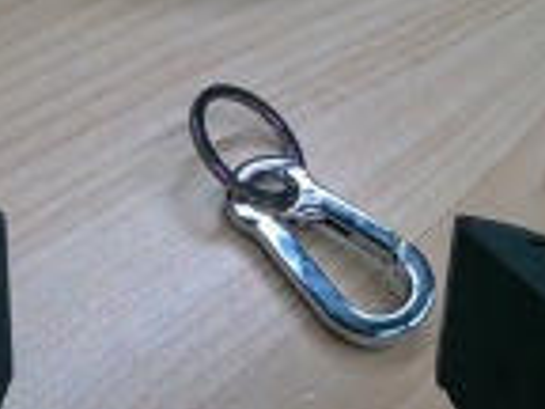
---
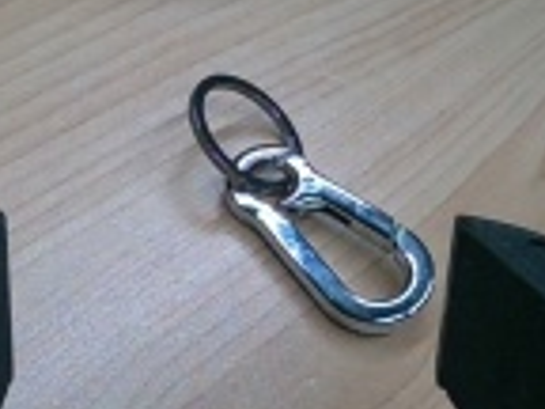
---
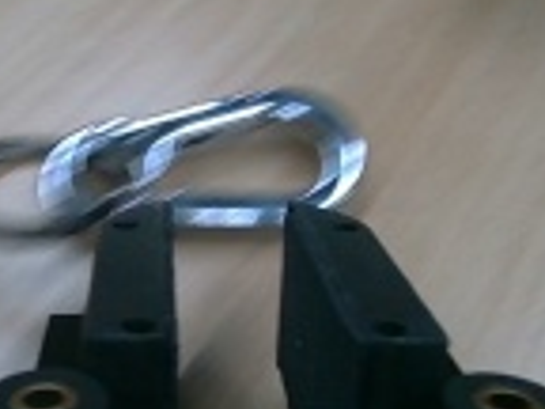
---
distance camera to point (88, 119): 5.4 inches
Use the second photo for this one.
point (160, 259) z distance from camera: 6.3 inches
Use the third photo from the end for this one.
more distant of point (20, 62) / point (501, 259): Point (20, 62)
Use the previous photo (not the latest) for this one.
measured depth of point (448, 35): 9.0 inches
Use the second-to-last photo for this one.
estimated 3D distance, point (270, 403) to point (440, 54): 4.5 inches
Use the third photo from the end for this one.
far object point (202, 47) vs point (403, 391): Point (202, 47)
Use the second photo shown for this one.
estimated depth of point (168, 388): 5.6 inches
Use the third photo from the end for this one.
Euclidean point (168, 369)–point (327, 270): 1.6 inches
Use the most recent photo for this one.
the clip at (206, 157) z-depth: 5.4 inches
